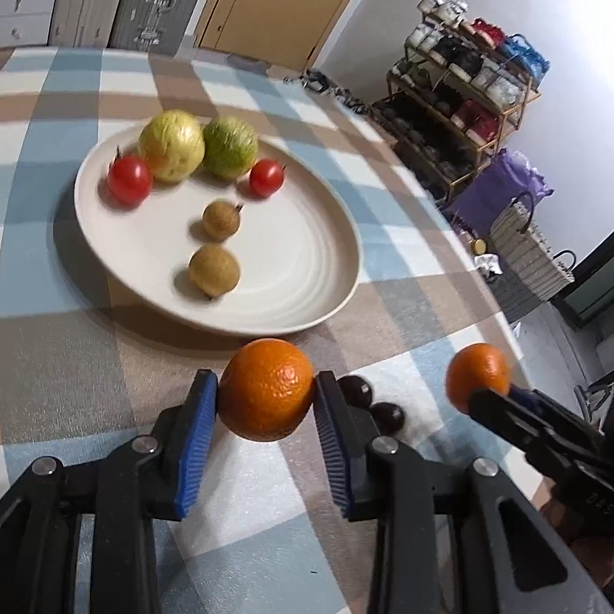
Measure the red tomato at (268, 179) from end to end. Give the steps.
Actual span ≈ 2.6 cm
Endpoints: (254, 165), (278, 189)
Apparent span = √((278 - 254)² + (189 - 165)²) = 34 px
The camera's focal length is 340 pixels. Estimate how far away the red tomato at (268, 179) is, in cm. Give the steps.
Depth = focal length × actual span / apparent span = 340 × 2.6 / 34 = 26.0 cm
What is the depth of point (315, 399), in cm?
11.7
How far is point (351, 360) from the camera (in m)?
0.213
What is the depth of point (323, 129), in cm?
42.5
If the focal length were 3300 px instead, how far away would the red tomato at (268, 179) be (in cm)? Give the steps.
Depth = focal length × actual span / apparent span = 3300 × 2.6 / 34 = 252.4 cm
